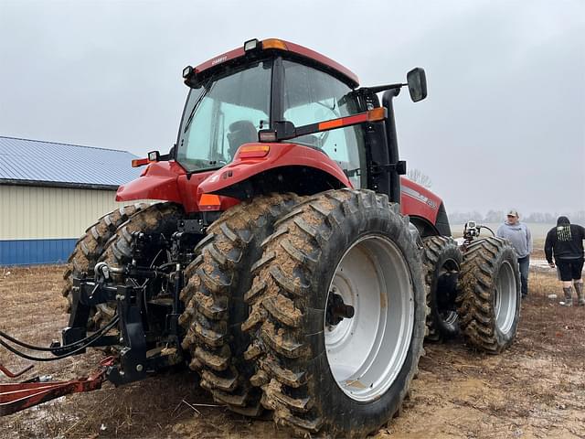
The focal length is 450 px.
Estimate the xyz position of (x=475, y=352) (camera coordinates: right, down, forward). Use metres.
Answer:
(1.89, 1.37, 4.70)

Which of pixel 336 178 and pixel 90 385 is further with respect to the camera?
pixel 336 178

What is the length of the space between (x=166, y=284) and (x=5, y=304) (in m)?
6.20

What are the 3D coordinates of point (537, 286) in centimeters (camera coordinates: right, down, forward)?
(533, 147, 992)

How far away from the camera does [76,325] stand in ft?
10.1

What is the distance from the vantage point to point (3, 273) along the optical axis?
12.7 metres

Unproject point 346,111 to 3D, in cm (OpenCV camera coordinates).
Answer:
(48, -96, 402)

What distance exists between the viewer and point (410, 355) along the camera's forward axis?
3166mm

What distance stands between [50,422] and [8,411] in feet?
2.84

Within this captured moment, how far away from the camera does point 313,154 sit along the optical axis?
3.06 meters

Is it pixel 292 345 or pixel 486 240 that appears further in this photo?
pixel 486 240

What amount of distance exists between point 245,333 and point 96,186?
14790 millimetres

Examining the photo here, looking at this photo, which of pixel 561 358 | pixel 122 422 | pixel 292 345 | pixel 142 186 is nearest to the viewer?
pixel 292 345

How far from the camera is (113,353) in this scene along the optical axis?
3.49 m

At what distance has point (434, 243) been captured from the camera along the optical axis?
4953 millimetres

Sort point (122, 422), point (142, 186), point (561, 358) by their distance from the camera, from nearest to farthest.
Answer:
1. point (122, 422)
2. point (142, 186)
3. point (561, 358)

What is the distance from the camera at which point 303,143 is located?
3404 millimetres

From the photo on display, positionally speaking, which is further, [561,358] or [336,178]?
[561,358]

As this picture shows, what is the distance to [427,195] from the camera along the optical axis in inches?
213

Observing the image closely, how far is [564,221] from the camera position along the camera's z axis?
848 cm

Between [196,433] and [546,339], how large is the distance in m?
4.31

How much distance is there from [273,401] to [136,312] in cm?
100

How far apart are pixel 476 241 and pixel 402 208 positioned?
3.17ft
